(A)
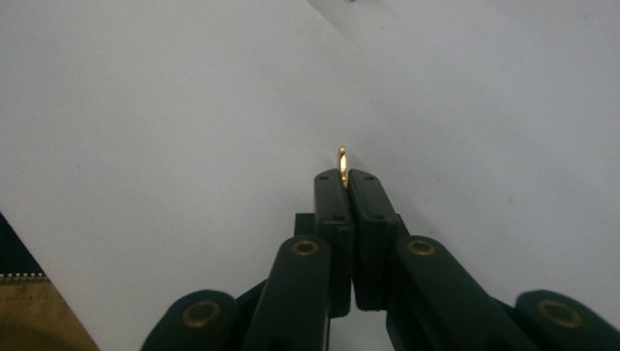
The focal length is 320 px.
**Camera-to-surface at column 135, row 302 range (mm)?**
125 mm

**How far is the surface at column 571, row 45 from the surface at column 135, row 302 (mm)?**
215 mm

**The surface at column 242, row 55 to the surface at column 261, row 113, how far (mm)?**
30 mm

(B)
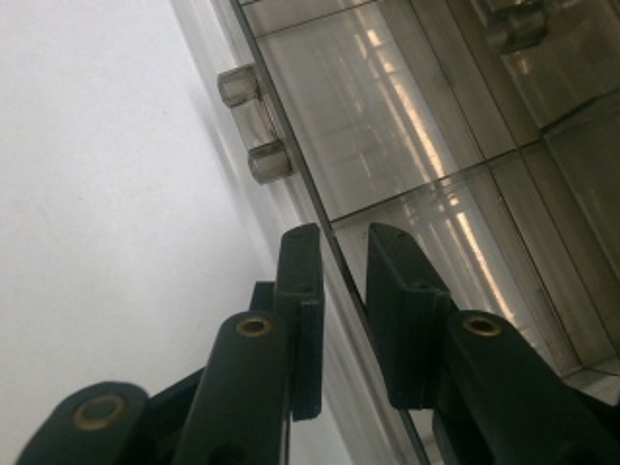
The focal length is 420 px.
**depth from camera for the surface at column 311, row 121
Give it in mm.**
144 mm

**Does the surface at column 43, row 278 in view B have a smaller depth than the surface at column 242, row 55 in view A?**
Yes

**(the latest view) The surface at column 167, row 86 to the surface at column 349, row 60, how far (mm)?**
64 mm

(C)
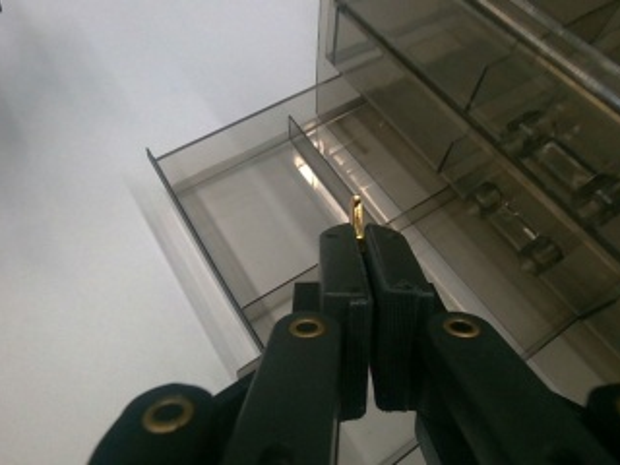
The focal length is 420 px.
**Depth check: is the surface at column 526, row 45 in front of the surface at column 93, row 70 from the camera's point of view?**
Yes

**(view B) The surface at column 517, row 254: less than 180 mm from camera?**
Yes

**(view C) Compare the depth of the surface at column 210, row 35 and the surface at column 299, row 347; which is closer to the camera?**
The surface at column 299, row 347

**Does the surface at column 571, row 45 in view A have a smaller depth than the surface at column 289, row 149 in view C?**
Yes

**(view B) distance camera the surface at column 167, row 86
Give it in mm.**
140 mm

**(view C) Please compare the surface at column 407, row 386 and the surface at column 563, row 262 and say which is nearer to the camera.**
The surface at column 407, row 386

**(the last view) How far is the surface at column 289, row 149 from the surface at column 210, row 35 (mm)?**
103 mm

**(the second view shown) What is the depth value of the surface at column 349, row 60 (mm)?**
150 mm

